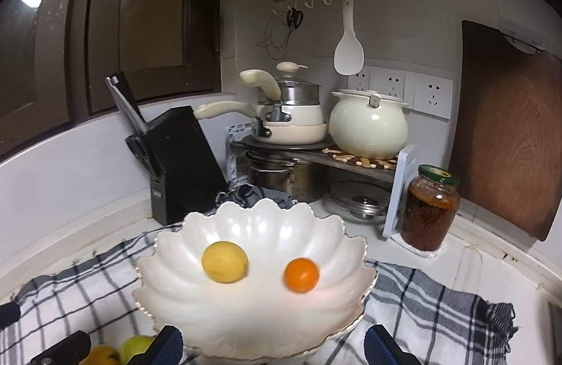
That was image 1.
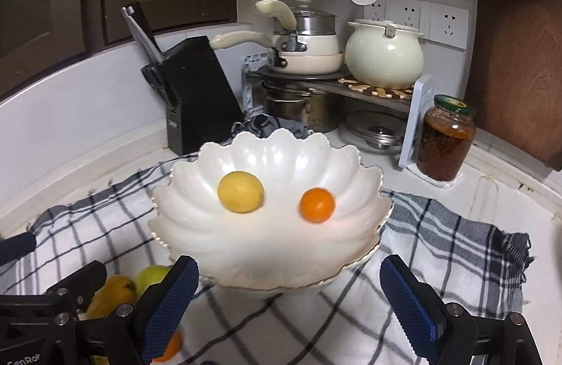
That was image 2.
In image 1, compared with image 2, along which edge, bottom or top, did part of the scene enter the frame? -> top
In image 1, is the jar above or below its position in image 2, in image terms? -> below
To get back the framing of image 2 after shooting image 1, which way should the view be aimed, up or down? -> down
